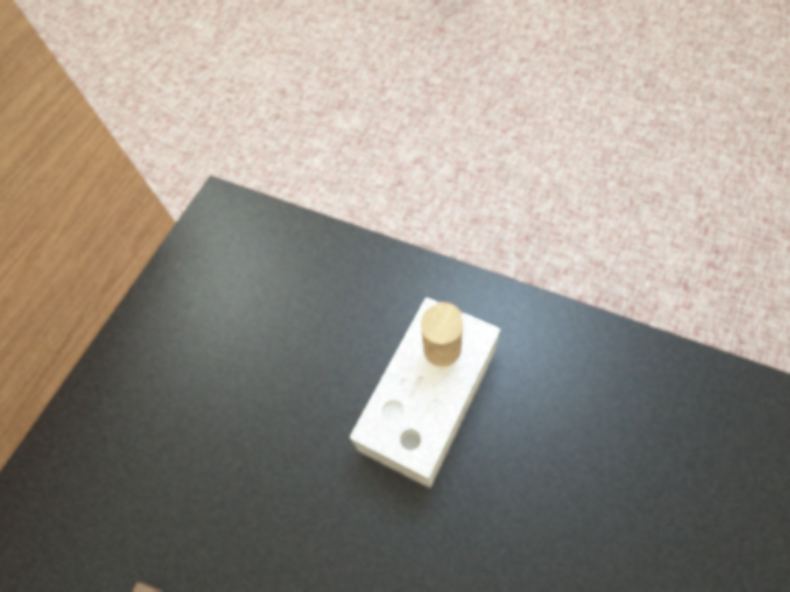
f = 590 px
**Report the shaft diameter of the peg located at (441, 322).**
1.8 in

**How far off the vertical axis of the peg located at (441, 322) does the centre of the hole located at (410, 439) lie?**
4.2 in

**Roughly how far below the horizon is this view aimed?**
63 degrees

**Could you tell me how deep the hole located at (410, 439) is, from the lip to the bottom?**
1.1 in

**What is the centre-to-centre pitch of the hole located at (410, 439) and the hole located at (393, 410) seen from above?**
1.4 in

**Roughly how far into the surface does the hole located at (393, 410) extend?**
0.4 in

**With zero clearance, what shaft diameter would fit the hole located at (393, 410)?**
1.0 in

